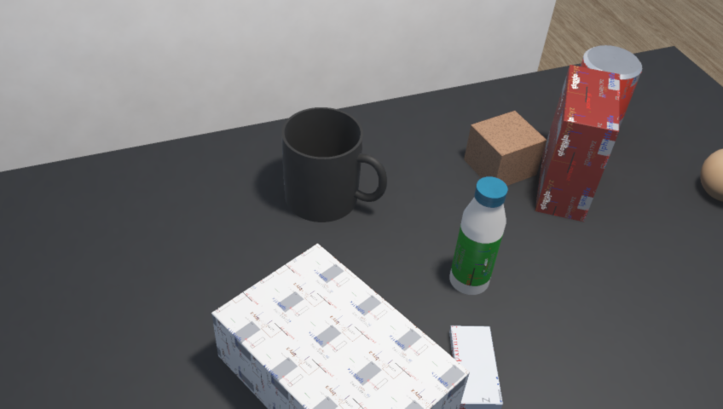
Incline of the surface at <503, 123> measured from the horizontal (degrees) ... 0
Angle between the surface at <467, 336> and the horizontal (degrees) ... 0
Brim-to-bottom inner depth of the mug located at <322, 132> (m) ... 0.098
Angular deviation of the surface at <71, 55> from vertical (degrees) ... 0
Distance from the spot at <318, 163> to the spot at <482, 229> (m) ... 0.191
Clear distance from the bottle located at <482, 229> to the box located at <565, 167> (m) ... 0.120
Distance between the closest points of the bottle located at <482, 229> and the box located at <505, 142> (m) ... 0.127
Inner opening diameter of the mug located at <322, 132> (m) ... 0.085
